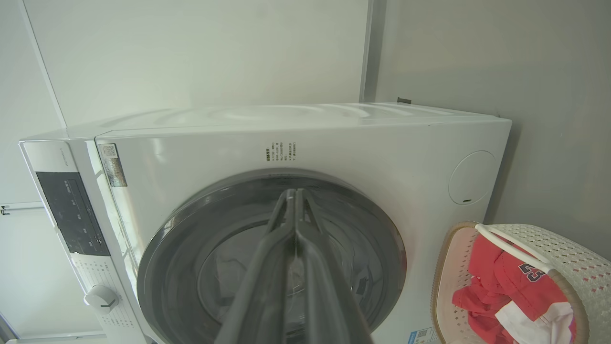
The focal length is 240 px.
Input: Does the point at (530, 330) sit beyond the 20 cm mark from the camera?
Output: yep
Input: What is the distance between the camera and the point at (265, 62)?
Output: It's about 84.1 cm away.
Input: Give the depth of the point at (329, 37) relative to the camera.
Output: Estimated at 83.6 cm.
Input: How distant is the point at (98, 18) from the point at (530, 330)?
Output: My estimate is 134.2 cm.
